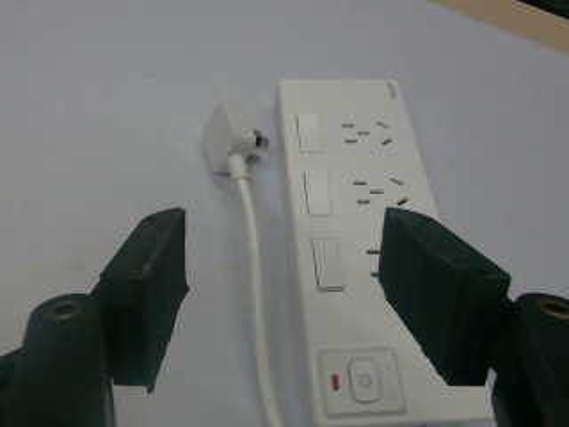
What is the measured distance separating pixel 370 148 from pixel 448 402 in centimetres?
14.6

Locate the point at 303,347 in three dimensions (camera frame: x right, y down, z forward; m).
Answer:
(0.009, 0.066, 0.191)

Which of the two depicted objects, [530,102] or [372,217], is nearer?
[372,217]

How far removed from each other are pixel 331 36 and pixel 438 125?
0.119 m

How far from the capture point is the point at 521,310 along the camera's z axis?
0.069m

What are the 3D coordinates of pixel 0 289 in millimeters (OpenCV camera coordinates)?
(-160, 43, 203)

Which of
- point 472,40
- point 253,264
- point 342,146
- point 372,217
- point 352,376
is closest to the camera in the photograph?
point 352,376

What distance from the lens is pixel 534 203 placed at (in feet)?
0.909

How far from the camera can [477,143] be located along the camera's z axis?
0.297 meters

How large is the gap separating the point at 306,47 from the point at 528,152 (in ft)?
0.617

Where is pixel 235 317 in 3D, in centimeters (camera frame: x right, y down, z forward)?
(-2.8, 5.8, 21.4)

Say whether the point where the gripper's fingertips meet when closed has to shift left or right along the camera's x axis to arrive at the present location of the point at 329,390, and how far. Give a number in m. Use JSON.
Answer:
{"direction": "right", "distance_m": 0.022}

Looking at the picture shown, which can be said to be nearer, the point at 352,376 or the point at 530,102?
the point at 352,376

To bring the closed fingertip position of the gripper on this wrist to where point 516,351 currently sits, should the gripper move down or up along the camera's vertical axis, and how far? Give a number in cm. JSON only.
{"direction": "down", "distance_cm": 1.7}

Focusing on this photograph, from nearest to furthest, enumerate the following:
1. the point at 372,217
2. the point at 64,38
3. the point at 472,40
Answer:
the point at 372,217
the point at 64,38
the point at 472,40

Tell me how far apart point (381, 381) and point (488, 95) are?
0.251 m

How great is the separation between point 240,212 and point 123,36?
0.192 metres

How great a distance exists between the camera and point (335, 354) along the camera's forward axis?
0.187 meters

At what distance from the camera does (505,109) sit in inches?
12.53

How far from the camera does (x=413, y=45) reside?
1.125 feet

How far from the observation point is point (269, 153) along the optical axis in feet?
0.886

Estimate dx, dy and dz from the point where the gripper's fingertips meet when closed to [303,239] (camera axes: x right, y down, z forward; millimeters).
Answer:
(12, 8, 102)

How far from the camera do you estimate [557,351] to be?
0.061 meters

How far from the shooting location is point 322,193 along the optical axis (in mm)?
230

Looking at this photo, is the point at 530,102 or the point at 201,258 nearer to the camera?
the point at 201,258

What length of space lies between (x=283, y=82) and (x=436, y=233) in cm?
20.9

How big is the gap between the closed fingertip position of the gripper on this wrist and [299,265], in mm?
98
